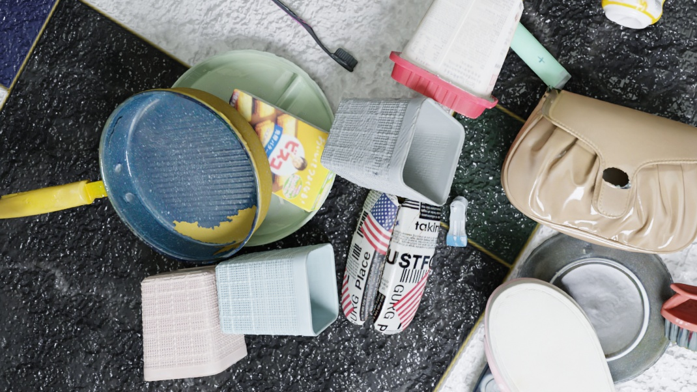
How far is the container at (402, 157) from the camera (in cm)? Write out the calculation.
Edge pixels: (332, 124), (458, 160)
Real span ≈ 13.6 cm
Span in pixels = sqrt((458 - 332)^2 + (160 - 124)^2) = 131 px
Focal length ≈ 600 px
Distance = focal length * real span / span in pixels = 600 * 13.6 / 131 = 62.3 cm
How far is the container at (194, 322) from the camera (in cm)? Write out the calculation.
Edge pixels: (194, 267), (194, 377)
Real span ≈ 12.6 cm
Span in pixels = 377 - 267 = 110 px
Distance = focal length * real span / span in pixels = 600 * 12.6 / 110 = 68.7 cm
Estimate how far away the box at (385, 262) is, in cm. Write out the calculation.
Edge pixels: (411, 200), (378, 332)
Real span ≈ 15.4 cm
Span in pixels = sqrt((411 - 378)^2 + (332 - 200)^2) = 136 px
Distance = focal length * real span / span in pixels = 600 * 15.4 / 136 = 67.9 cm
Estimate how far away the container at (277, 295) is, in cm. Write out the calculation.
Edge pixels: (217, 289), (337, 289)
Real span ≈ 13.5 cm
Span in pixels = 337 - 217 = 120 px
Distance = focal length * real span / span in pixels = 600 * 13.5 / 120 = 67.5 cm
